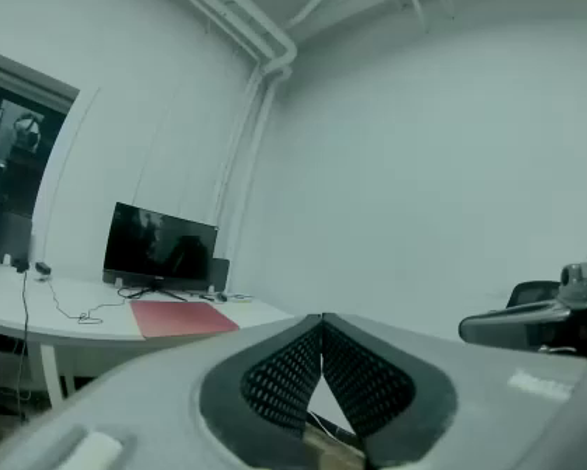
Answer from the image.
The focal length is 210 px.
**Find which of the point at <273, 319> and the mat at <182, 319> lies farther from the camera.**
the point at <273, 319>

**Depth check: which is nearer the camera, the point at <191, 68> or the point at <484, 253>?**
the point at <484, 253>

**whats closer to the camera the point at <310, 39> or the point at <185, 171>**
the point at <185, 171>

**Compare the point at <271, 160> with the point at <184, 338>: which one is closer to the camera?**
the point at <184, 338>

